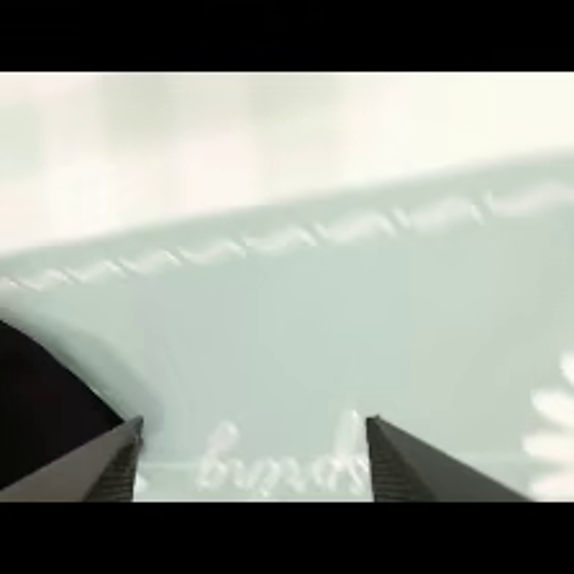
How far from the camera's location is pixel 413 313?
0.274 m

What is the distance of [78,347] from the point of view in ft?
1.162

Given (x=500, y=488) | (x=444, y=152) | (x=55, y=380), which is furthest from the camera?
(x=55, y=380)

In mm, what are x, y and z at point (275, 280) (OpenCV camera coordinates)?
(13, -19, 297)

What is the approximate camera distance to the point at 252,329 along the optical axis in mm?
308

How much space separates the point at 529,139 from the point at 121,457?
202 mm

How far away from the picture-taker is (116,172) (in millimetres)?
325

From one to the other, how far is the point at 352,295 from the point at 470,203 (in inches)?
2.60

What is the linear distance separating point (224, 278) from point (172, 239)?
0.036 metres

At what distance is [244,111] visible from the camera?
0.293 m

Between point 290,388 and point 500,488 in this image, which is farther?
point 290,388

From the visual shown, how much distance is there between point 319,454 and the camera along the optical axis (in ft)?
1.009

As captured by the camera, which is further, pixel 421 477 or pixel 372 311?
pixel 372 311

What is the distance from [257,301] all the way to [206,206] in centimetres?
5.7

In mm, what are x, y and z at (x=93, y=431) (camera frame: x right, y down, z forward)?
(-95, 69, 358)

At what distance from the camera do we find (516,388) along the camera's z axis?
0.861 feet

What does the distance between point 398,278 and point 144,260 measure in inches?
5.42

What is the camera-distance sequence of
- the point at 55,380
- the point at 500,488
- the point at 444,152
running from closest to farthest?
the point at 500,488 → the point at 444,152 → the point at 55,380

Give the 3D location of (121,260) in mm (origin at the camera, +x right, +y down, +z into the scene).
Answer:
(-72, -33, 329)

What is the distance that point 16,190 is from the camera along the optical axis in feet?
1.134

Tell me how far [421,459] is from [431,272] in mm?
131

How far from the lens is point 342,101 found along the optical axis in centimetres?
27.4

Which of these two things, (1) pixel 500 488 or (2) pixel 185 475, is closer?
(1) pixel 500 488
